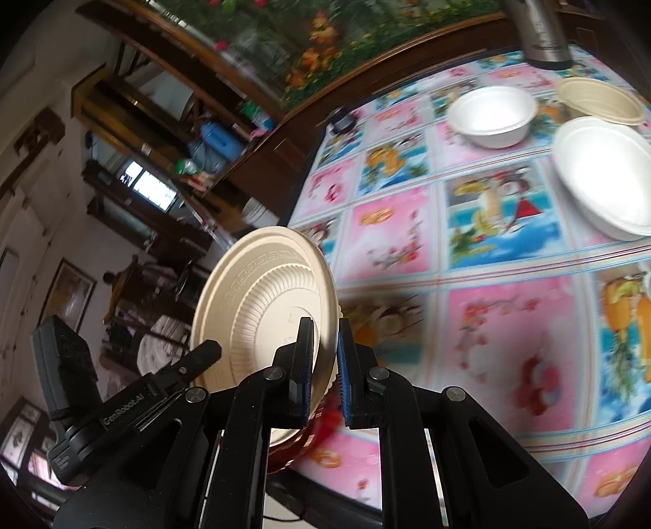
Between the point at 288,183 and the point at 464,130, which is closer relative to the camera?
the point at 464,130

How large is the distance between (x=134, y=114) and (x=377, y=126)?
2.23 m

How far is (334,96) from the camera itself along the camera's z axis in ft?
3.68

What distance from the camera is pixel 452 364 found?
17.6 cm

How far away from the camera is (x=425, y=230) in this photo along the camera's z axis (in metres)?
0.26

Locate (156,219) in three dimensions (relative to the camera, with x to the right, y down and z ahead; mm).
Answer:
(-2444, -698, 3079)

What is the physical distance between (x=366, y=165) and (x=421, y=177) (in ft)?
0.43

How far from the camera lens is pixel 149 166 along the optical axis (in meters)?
1.74

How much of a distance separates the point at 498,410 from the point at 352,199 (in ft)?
1.13

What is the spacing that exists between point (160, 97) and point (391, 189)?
4.33 metres

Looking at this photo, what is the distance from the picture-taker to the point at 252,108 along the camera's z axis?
124.3 cm

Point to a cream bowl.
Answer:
(598,100)

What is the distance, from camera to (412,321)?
8.80 inches

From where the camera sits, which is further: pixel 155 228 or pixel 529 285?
pixel 155 228

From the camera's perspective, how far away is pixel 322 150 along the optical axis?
0.58 meters

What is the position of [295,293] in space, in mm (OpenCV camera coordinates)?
(-19, 20, 181)

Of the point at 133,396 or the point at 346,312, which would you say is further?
the point at 346,312

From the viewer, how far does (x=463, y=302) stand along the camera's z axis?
0.646ft
